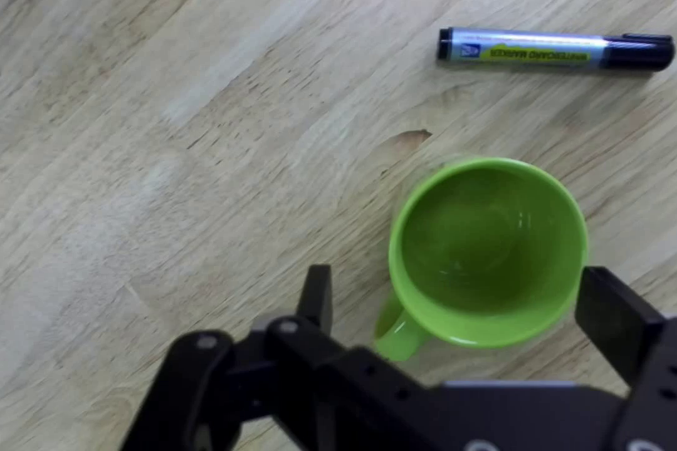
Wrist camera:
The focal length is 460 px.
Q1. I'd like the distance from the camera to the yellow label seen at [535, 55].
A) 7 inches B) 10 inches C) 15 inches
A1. B

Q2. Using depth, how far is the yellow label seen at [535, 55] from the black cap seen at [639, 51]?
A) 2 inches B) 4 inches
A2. A

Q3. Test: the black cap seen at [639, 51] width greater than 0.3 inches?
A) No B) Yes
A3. B

